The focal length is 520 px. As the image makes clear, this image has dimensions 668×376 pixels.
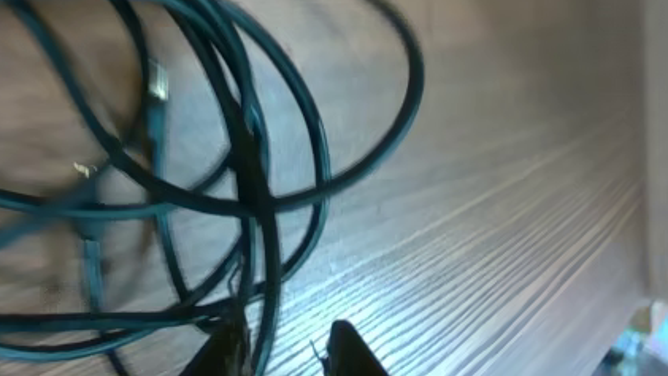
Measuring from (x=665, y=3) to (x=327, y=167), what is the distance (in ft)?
1.907

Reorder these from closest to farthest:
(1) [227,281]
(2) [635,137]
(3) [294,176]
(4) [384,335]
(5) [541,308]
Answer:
(1) [227,281], (3) [294,176], (4) [384,335], (5) [541,308], (2) [635,137]

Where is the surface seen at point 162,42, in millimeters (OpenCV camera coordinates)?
(-72, -62, 209)

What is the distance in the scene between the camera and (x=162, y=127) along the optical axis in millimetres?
212

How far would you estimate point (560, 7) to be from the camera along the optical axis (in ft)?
1.598

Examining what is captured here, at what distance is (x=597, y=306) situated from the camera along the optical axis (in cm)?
61.7

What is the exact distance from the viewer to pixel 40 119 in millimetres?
178

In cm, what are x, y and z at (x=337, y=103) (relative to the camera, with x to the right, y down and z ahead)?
(0.1, -4.7, 28.7)

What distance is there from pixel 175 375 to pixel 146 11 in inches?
6.22

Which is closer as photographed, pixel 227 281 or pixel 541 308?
pixel 227 281

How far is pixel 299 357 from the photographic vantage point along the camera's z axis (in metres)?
0.282

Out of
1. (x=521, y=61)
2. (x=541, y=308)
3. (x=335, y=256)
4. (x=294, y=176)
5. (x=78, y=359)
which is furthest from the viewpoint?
(x=541, y=308)

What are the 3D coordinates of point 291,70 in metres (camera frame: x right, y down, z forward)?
(-0.022, -0.058, 0.251)

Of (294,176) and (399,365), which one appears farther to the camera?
(399,365)

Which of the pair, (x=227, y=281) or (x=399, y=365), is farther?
(x=399, y=365)

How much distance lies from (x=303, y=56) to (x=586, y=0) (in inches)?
15.57

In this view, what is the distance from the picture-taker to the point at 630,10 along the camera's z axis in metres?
0.627

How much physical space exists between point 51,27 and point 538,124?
408mm

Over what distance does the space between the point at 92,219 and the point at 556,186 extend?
0.440 meters

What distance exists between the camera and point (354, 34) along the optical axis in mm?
292

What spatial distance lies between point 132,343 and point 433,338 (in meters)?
0.230

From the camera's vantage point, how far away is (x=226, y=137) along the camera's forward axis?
0.774 feet

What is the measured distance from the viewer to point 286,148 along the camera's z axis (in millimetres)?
263
